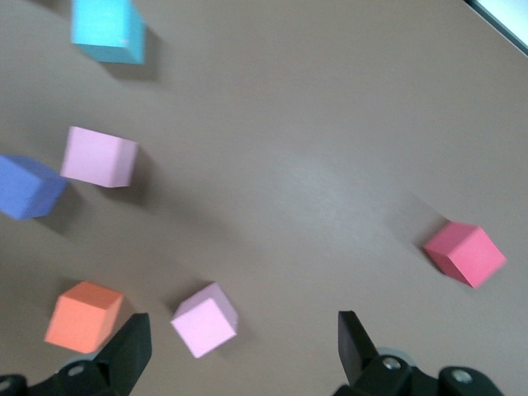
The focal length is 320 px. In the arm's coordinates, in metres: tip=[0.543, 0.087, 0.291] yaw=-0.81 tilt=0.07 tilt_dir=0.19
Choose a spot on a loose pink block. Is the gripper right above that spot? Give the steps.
Loose pink block: pixel (205, 318)
Going straight down, the gripper lands at: (248, 230)
Gap right in the image ≈ -0.055 m
Gap up in the image ≈ -0.103 m
Image right, in the arm's axes = (cos(yaw), sin(yaw)) = (cos(-0.81), sin(-0.81)) = (0.689, -0.724)
Image up, in the arm's axes = (-sin(yaw), cos(yaw)) = (0.724, 0.689)
Move = gap right × image right + gap up × image up = -0.055 × (0.689, -0.724) + (-0.103) × (0.724, 0.689) = (-0.112, -0.031) m
Goal = tip + move = (0.543, 0.087) + (-0.112, -0.031) = (0.431, 0.056) m
Distance to move = √((-0.112)² + (-0.031)²) = 0.116 m
Lined up (within 0.02 m)? 0.116 ≥ 0.02, so no
